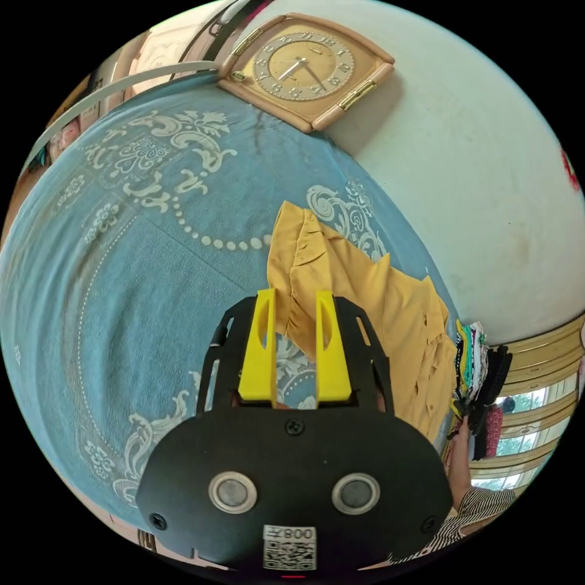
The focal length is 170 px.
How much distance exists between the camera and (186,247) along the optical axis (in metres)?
0.163

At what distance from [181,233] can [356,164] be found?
56.9 centimetres

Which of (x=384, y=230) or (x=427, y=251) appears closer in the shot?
(x=384, y=230)

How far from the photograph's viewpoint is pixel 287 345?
0.202 meters

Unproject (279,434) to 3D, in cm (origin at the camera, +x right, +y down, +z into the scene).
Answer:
(-0.5, 4.4, 4.5)

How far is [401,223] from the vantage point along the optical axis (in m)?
0.498

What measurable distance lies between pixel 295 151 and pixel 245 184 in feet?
0.626

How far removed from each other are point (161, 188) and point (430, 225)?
83.6 cm

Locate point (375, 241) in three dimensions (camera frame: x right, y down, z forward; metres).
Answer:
(0.190, -0.131, 0.361)

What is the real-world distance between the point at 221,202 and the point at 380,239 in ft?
1.182

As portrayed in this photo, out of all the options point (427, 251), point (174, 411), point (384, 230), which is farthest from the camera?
point (427, 251)

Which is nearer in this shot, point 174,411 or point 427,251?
point 174,411

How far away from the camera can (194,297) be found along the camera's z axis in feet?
0.521

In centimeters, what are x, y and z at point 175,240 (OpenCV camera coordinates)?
(-13.2, -6.4, 15.7)

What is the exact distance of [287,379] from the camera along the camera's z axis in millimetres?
193

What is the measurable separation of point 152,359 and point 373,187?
66.7 centimetres

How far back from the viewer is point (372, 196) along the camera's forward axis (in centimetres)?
42.7

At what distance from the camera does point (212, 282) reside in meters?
0.172

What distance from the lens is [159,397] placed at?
0.388 ft

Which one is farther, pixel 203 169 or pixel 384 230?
pixel 384 230

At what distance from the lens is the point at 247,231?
205 millimetres

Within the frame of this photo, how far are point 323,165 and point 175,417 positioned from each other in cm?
52.5

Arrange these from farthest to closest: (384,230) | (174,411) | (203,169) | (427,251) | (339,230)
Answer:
(427,251) > (384,230) > (339,230) > (203,169) > (174,411)
